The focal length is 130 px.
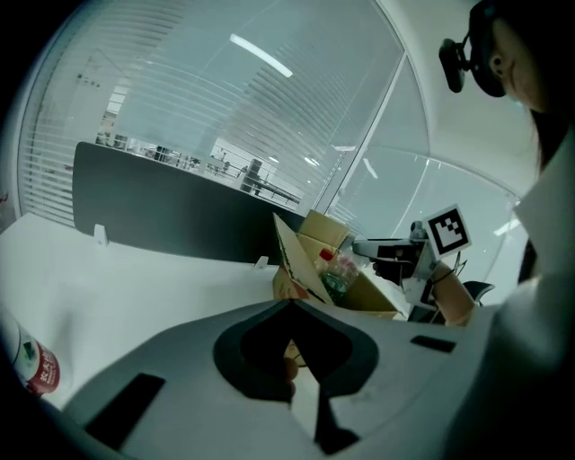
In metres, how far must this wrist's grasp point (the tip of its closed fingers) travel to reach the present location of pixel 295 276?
0.029

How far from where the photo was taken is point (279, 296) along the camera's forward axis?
36.1cm

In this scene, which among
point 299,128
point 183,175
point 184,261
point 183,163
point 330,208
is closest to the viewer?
point 183,175

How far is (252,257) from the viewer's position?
19.34 inches

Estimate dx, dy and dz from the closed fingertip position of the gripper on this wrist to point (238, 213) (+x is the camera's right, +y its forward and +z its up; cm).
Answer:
(-15.7, 27.5, 10.5)

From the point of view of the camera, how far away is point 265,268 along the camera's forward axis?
0.534 meters

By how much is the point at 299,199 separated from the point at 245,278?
364 millimetres

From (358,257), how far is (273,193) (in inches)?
14.13

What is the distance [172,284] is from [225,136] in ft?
1.396

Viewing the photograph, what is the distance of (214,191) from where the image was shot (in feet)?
1.055

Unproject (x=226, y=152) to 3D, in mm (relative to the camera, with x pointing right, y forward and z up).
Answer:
(-184, 348, 234)

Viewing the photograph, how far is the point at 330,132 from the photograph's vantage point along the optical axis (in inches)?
17.70

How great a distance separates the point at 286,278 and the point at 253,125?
1.516ft

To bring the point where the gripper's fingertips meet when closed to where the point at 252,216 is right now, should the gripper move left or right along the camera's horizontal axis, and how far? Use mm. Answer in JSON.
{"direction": "left", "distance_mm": 123}

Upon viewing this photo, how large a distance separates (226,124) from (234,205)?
0.786 ft

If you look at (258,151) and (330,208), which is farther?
(330,208)

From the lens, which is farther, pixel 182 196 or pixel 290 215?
pixel 290 215

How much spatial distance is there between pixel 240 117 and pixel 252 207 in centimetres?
27.3

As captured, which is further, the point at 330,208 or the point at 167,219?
the point at 330,208

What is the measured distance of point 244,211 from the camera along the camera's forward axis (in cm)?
39.2

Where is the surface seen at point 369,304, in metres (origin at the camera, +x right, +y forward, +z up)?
(0.210, 0.298, -0.191)

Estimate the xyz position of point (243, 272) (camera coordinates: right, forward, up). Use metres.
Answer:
(-0.160, 0.446, -0.145)

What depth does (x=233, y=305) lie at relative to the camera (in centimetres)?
31.3

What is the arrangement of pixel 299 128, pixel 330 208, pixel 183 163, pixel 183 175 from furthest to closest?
pixel 330 208 > pixel 299 128 > pixel 183 163 > pixel 183 175

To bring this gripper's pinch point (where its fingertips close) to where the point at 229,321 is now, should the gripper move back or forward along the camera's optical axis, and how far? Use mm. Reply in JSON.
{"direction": "back", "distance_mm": 47}

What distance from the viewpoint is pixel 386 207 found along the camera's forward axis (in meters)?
0.955

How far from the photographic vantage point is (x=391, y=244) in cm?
18.7
